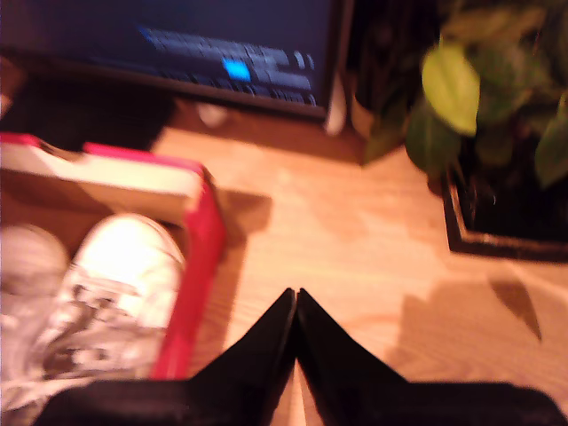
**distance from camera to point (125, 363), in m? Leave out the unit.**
0.234

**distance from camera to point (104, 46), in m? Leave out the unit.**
0.290

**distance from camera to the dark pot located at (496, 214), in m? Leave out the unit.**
0.367

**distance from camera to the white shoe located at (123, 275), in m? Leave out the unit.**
0.290

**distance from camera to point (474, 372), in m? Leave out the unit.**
0.314

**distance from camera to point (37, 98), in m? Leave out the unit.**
0.456

